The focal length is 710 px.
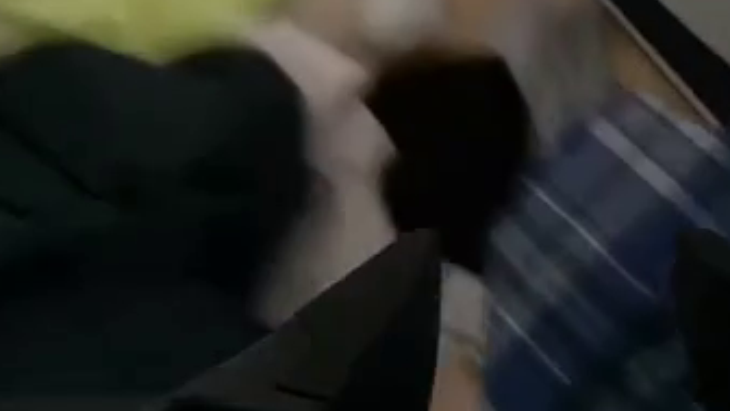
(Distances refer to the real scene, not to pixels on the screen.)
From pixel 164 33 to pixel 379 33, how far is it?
0.446 feet

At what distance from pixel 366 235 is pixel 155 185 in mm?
102

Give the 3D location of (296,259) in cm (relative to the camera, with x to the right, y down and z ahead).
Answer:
(-2.9, 2.3, 32.5)

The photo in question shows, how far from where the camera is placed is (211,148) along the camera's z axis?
0.263 metres

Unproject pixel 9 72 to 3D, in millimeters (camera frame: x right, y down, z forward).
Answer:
(-125, -48, 272)

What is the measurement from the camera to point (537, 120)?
0.353 metres

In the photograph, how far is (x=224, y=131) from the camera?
0.266 m

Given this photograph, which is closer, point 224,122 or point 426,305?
point 426,305

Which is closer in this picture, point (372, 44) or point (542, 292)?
point (542, 292)

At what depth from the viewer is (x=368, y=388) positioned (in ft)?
0.225

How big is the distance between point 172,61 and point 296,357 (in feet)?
0.777

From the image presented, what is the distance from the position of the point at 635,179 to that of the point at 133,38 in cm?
36.1

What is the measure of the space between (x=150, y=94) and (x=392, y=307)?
8.43 inches

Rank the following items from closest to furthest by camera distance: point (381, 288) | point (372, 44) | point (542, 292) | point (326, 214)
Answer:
point (381, 288), point (542, 292), point (326, 214), point (372, 44)

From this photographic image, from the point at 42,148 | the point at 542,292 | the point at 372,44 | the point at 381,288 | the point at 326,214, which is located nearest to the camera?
the point at 381,288

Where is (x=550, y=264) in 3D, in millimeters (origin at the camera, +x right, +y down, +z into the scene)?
(55, 17, 203)

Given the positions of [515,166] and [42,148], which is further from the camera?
[515,166]

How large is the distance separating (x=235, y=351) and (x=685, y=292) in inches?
7.15

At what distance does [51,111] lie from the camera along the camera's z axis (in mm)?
268

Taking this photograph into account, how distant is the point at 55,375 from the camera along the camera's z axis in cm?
22.8

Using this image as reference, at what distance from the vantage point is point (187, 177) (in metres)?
0.257

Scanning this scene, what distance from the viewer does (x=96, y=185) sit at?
0.249m

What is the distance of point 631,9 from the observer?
34.9cm
